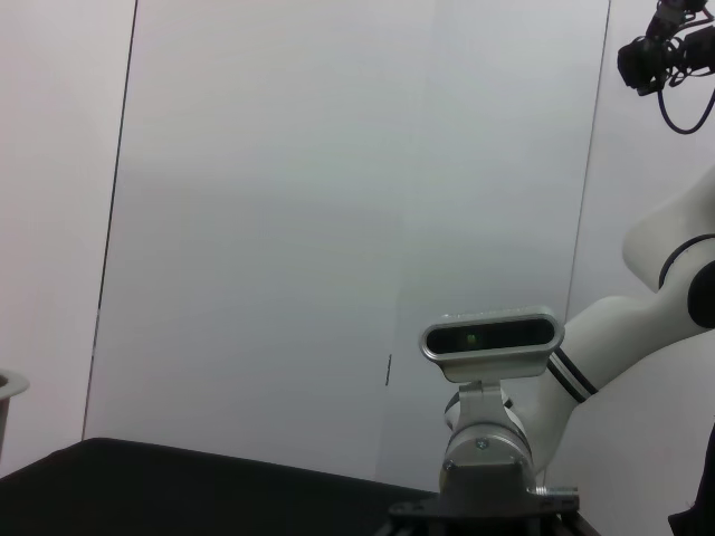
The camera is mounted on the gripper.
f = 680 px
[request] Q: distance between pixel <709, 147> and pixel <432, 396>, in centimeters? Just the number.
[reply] 46.7
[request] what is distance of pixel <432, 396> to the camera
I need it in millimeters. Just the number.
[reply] 869
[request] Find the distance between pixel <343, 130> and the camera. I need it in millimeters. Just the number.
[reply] 864
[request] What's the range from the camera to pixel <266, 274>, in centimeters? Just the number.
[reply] 86.8
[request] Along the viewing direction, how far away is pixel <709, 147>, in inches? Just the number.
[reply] 33.9
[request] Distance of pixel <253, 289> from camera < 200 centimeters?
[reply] yes
